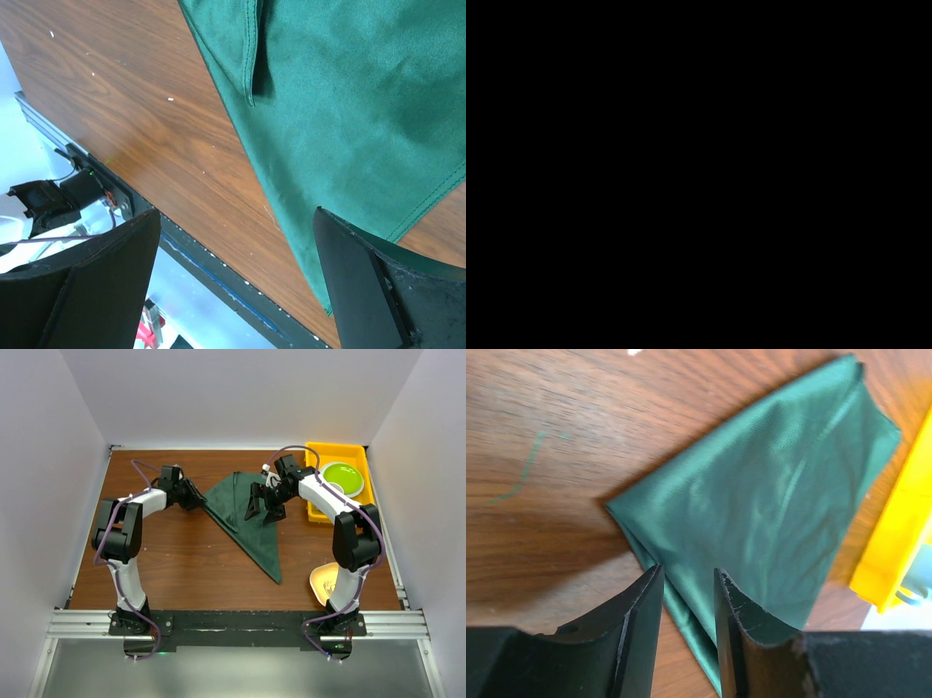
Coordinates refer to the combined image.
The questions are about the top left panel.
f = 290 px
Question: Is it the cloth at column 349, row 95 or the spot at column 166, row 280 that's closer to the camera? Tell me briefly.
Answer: The cloth at column 349, row 95 is closer.

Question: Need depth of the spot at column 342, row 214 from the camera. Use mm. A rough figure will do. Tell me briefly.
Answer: Close to 236 mm.

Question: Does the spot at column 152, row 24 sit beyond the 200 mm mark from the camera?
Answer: yes

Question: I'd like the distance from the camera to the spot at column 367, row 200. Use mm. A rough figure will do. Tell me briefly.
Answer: 214 mm from the camera.

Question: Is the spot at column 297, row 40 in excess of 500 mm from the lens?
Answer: no

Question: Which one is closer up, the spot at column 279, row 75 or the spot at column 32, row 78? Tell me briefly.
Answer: Looks like the spot at column 279, row 75.

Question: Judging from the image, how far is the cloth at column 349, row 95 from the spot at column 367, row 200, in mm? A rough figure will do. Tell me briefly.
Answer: Around 81 mm, point to point.

